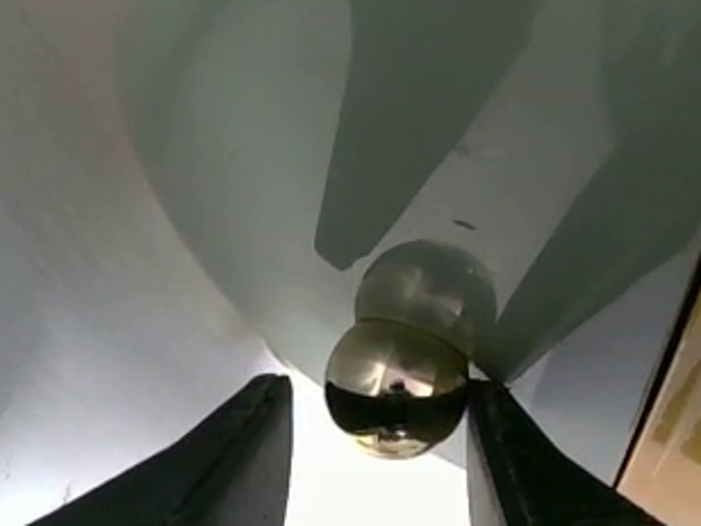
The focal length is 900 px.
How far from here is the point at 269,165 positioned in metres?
0.112

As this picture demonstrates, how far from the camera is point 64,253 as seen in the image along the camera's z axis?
0.498ft

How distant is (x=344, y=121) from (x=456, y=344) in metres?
0.049

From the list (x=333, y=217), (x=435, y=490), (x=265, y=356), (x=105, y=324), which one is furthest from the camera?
(x=435, y=490)

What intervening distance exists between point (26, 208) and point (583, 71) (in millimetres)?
95

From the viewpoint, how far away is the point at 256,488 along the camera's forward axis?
0.385 feet

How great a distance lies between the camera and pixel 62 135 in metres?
0.143

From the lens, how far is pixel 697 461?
0.132 meters

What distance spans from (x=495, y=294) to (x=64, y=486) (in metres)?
0.098

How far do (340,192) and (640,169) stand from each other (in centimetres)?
3.9

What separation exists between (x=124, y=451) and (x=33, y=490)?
1.12 inches

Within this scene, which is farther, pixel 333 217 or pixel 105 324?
pixel 105 324

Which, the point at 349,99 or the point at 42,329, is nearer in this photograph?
the point at 349,99

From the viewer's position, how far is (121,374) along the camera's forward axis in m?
0.178

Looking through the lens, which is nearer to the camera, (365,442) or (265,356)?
(365,442)

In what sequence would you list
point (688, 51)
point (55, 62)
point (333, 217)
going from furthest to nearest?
point (55, 62) → point (333, 217) → point (688, 51)

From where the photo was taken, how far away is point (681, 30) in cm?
6.9

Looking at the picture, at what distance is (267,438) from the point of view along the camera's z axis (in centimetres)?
12.5

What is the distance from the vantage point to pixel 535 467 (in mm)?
99

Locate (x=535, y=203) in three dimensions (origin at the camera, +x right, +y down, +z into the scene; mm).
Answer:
(20, -6, 95)

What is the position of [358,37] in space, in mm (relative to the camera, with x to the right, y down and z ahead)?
(1, -21, 86)

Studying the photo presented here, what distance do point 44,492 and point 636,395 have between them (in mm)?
106

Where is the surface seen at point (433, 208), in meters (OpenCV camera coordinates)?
(0.010, -0.006, 0.104)
